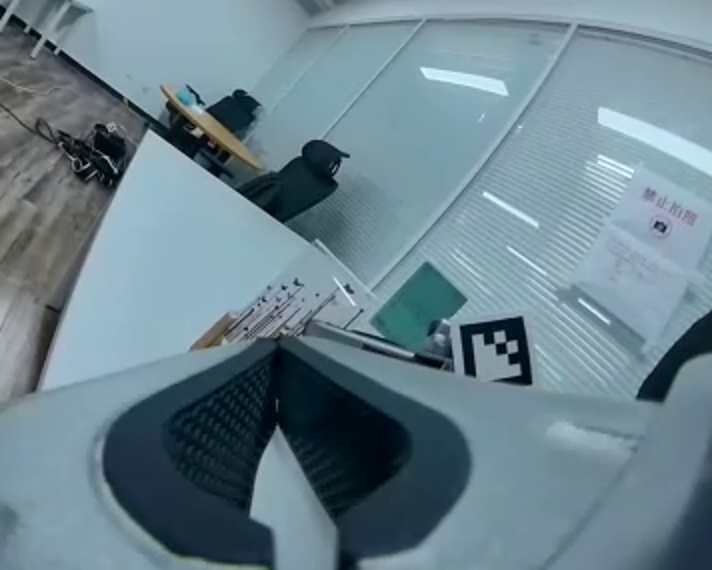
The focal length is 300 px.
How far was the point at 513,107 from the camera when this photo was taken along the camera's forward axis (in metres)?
1.20

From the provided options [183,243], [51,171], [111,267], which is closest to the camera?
[111,267]

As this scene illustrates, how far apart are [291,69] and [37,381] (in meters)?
3.53

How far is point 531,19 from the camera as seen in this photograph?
1206 millimetres

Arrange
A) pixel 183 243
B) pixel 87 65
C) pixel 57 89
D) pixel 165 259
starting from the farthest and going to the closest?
pixel 87 65
pixel 57 89
pixel 183 243
pixel 165 259

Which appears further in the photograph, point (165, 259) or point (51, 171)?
point (51, 171)

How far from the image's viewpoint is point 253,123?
111.21 inches

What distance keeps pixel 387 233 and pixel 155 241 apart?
1.15 m

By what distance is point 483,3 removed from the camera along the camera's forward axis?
1.45 metres

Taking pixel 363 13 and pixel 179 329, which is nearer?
pixel 179 329

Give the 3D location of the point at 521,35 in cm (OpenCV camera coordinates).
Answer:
(100.2, -125.8, 125.0)

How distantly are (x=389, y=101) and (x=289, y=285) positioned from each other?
5.993 ft

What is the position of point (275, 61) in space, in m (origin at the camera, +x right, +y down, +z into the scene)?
(-1.005, -3.035, 3.251)

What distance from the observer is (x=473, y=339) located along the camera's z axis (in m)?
0.24

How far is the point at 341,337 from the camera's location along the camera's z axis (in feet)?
0.88

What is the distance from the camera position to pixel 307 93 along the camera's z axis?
7.694ft

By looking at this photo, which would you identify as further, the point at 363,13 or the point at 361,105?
the point at 363,13

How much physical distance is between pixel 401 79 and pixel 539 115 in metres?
0.98

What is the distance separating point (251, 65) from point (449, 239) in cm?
375.7

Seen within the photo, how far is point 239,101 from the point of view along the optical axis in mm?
3012

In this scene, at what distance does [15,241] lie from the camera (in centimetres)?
73.7

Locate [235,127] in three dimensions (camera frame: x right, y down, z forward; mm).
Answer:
(-1302, -1710, 2804)

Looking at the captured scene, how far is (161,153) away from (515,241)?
1.19 m
